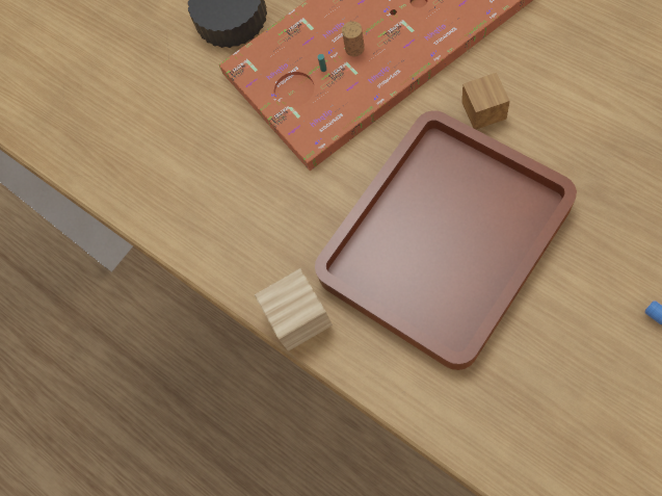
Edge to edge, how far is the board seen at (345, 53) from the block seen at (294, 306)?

3 in

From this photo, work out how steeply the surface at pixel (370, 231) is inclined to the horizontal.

0°

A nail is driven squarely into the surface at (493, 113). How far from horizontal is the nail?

0°

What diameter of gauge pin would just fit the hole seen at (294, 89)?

1 in

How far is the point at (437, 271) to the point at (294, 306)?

4 in

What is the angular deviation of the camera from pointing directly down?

22°

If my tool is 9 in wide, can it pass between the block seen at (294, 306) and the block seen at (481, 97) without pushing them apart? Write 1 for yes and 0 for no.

0

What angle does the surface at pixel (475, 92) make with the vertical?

90°

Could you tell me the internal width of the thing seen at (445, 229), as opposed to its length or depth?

4 in

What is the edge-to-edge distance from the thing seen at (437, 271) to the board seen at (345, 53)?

1 in

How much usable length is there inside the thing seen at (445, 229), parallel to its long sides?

5 in

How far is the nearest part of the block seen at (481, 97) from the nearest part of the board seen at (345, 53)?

1 in

